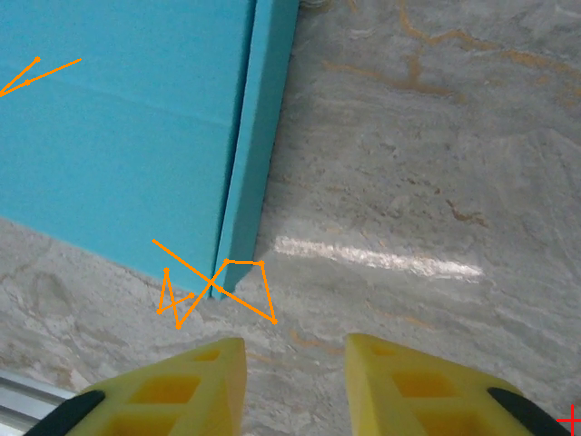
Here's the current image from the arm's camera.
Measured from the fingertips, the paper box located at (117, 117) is 0.098 meters away.
